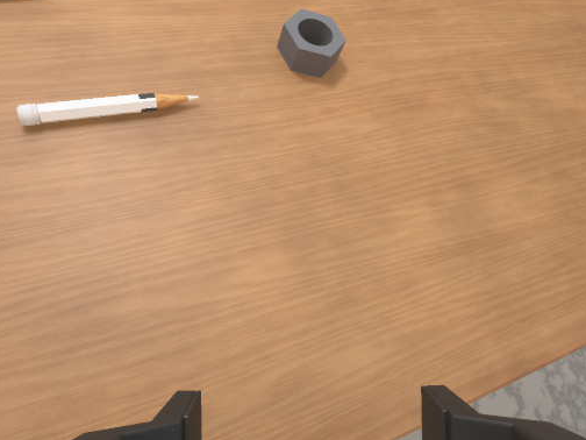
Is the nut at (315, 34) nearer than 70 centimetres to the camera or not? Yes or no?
Yes.
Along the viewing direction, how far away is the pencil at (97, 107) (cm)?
23.5 centimetres.
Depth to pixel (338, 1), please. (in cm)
34.5 centimetres.
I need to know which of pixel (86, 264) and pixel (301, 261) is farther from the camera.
Pixel (301, 261).
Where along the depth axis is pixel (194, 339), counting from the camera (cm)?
20.7 centimetres.
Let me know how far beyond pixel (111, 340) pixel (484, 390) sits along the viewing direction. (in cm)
3.9 centimetres.
